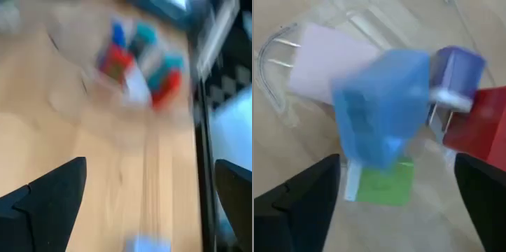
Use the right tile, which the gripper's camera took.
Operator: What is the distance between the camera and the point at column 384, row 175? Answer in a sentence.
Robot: It's 13.0 centimetres away.
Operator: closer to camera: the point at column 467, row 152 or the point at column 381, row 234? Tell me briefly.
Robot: The point at column 467, row 152.
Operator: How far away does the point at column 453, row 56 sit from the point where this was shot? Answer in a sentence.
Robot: It's roughly 13.4 centimetres from the lens.
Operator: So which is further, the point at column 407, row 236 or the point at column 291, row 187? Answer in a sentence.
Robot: The point at column 407, row 236 is the more distant one.
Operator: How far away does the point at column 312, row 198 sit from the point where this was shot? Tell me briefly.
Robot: 7.3 centimetres from the camera.
